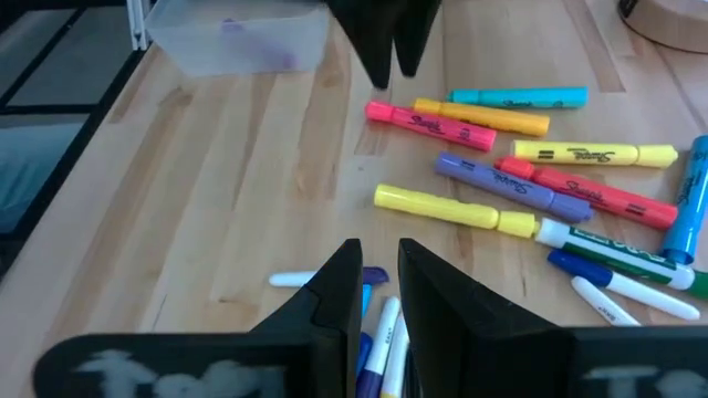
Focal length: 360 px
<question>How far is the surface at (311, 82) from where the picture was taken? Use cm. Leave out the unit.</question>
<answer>39.1</answer>
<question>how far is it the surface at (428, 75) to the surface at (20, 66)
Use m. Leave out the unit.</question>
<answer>2.480</answer>
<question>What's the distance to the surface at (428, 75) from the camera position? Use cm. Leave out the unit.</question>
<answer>37.5</answer>
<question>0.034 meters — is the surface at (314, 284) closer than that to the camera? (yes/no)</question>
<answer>no</answer>
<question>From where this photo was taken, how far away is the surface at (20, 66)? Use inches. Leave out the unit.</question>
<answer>75.6</answer>
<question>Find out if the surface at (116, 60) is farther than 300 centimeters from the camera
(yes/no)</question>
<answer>no</answer>
